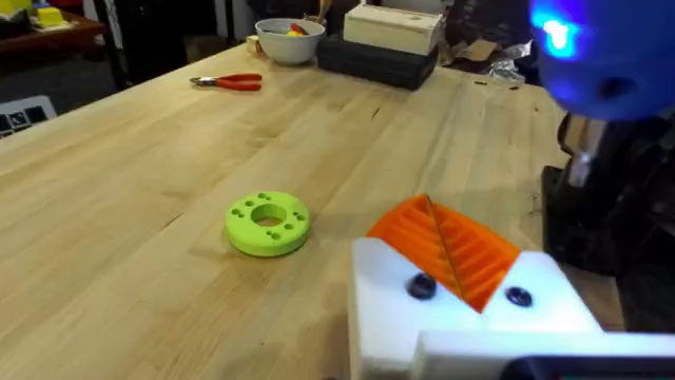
From the camera's point of view, is the spot at (108, 271) more than 0.17 m away?
=> yes
From the camera's point of view, is the spot at (51, 16) more than 0.6 m away?
=> yes
From the camera's point of view, is the spot at (452, 140) more than 1 m away?
=> no
